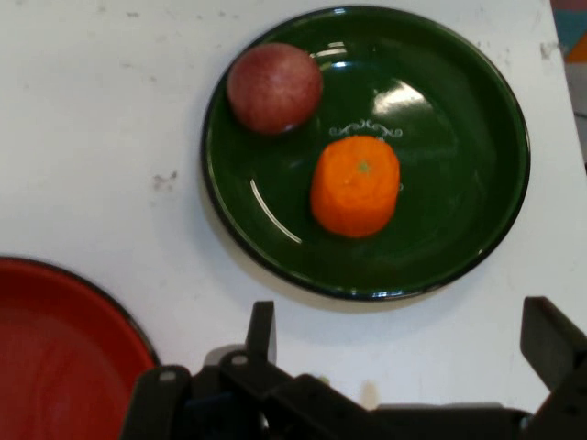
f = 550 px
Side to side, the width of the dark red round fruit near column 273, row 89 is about 65 millimetres.
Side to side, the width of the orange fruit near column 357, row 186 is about 58 millimetres.
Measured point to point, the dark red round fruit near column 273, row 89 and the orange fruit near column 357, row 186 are 86 millimetres apart.
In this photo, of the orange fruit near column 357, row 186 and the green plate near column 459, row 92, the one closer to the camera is the orange fruit.
